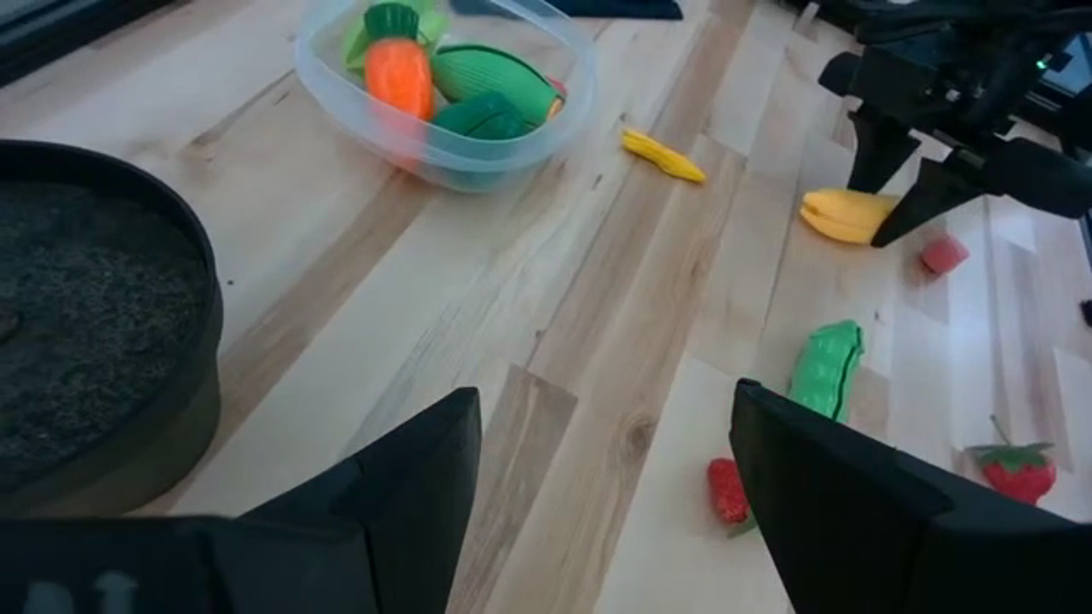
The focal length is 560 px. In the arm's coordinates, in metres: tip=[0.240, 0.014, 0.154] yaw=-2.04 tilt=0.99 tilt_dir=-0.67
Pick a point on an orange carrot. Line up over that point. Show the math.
Orange carrot: pixel (400, 72)
Going straight down, the gripper lands at: (467, 566)
Error right in the picture ~ -0.072 m
Error up in the picture ~ 0.250 m
Picture right, in the arm's axes = (cos(yaw), sin(yaw)) = (cos(-2.04), sin(-2.04)) = (-0.452, -0.892)
Picture up, in the arm's axes = (-sin(yaw), cos(yaw)) = (0.892, -0.452)
Move = error right * picture right + error up * picture up = -0.072 * (-0.452, -0.892) + 0.250 * (0.892, -0.452) = (0.256, -0.049) m
Goal = tip + move = (0.240, 0.014) + (0.256, -0.049) = (0.496, -0.035) m
Distance to move = sqrt(0.256**2 + (-0.049)**2) = 0.261 m
Lined up before the move (within 0.02 m)? 0.261 >= 0.02, so no
